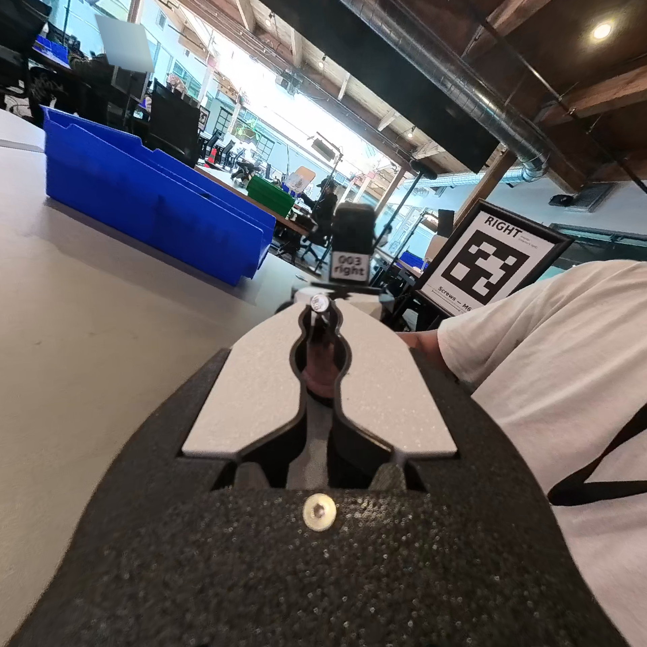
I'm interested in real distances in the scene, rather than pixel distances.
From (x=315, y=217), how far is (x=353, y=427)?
3.255m

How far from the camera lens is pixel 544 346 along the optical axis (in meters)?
0.360

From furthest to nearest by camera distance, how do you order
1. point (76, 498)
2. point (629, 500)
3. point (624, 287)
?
point (624, 287), point (629, 500), point (76, 498)

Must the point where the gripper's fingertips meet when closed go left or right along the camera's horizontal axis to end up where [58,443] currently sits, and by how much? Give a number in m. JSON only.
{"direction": "left", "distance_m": 0.143}

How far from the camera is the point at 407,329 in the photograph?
356.8 centimetres

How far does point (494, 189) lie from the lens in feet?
15.919

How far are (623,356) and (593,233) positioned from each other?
4731mm

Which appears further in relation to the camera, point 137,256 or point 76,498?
point 137,256

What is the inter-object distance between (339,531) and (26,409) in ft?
0.660

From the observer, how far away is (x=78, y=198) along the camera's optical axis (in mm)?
363

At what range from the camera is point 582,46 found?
259.4 centimetres

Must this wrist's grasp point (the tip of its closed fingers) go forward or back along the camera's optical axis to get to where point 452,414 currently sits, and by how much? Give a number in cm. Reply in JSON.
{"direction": "back", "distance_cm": 7.2}

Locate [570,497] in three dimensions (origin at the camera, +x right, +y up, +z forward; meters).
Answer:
(0.252, -0.178, 0.278)

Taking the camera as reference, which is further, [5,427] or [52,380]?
[52,380]

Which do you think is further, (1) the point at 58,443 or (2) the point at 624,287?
(2) the point at 624,287

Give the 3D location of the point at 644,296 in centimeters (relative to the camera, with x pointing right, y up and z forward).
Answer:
(37.0, 3.2, 31.4)

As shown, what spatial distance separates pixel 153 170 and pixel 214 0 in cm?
753.2

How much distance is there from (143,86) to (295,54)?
3.890 meters

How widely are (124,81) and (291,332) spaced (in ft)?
11.593

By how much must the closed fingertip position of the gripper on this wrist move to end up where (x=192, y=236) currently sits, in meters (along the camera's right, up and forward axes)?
(-0.187, 0.115, 0.247)

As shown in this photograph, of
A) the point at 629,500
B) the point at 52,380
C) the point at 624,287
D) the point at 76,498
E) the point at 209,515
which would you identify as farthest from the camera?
the point at 624,287

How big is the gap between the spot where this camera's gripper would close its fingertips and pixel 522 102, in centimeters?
481.3

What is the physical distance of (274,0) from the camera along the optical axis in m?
3.148

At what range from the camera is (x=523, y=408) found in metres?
0.348

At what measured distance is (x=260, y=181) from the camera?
5.370 feet

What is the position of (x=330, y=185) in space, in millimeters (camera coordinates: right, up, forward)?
(87, 1824, 3589)

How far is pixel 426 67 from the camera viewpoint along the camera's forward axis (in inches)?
120.37
